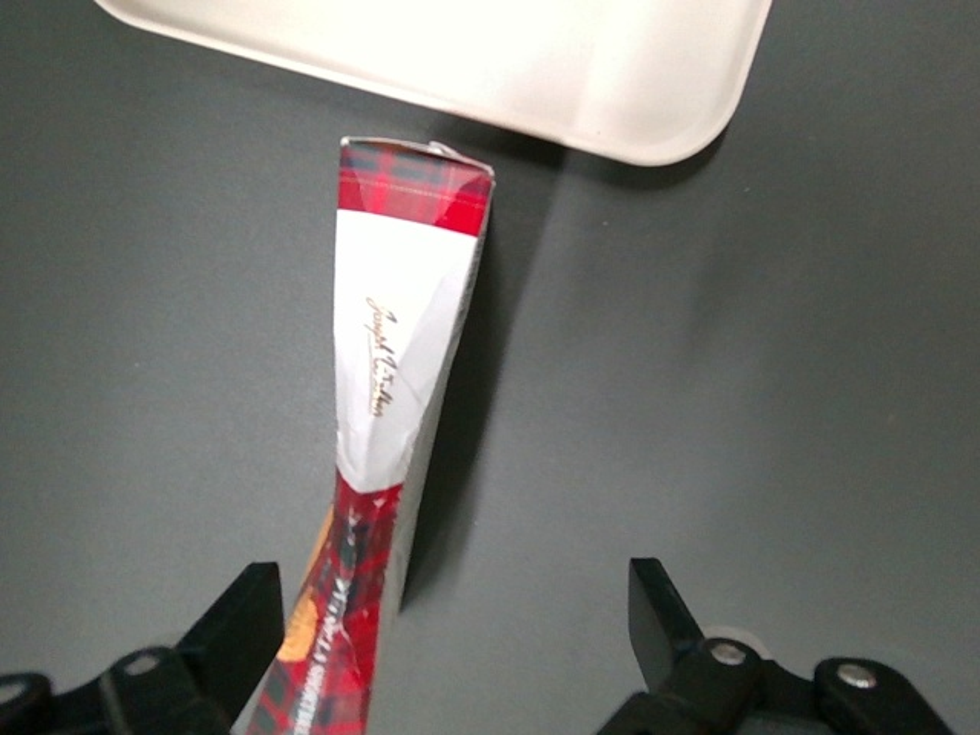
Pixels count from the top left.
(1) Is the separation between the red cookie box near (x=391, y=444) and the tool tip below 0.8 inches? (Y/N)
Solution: N
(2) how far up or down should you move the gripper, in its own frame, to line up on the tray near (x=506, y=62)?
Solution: Move the gripper 6 inches up.
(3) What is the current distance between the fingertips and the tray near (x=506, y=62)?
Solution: 7 inches away.
